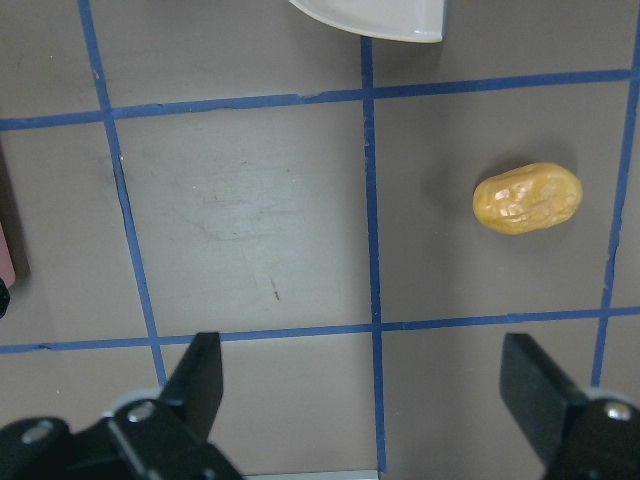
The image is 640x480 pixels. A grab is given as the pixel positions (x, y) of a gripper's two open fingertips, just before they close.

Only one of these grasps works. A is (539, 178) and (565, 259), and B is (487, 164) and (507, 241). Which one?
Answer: B

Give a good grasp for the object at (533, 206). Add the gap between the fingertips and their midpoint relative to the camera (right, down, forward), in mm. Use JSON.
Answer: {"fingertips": [[508, 157], [528, 235]], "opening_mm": 78, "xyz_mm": [182, -39, 434]}

